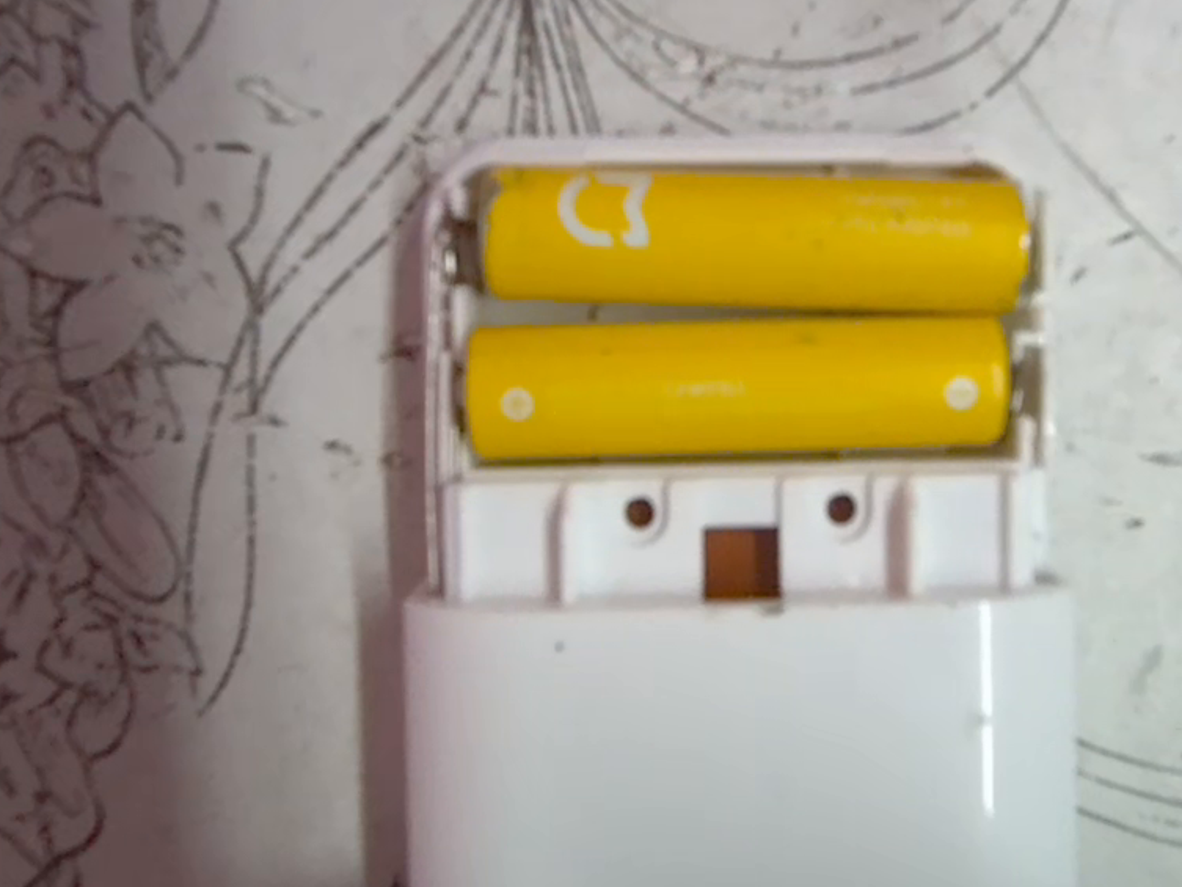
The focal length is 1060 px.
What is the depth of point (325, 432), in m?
0.10
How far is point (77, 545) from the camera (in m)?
0.09
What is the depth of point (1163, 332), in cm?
10.0
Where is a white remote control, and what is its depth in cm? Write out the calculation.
Position in the image: (730, 781)
Endpoints: (404, 737), (1074, 734)
Size in the image = √((1074 − 404)² + (737 − 734)²) = 670 px
Physical size ≈ 5.2 cm
Depth = focal length × physical size / size in the image = 1060 × 5.2 / 670 = 8.2 cm
